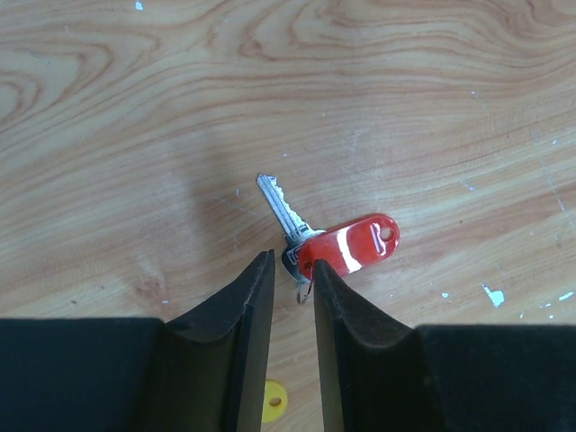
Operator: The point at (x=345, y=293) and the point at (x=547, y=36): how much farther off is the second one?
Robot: About 5 cm
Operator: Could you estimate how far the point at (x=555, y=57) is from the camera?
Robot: About 16 cm
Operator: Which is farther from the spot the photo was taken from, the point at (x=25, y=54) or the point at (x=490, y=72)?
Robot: The point at (x=490, y=72)
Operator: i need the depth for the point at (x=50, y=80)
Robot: About 13 cm
